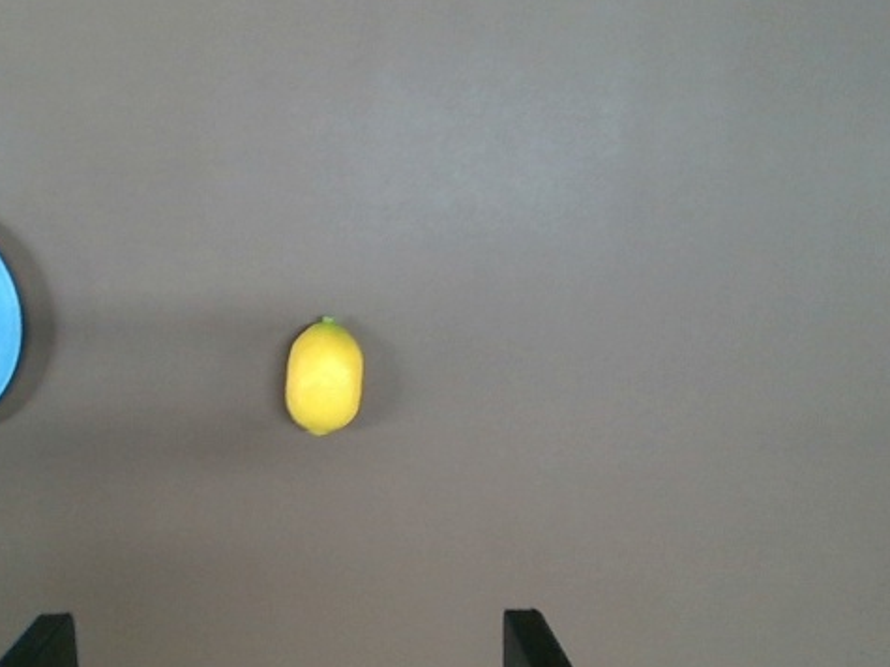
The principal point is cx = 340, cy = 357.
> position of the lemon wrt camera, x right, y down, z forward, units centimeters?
[-1.1, 1.1, 53.7]
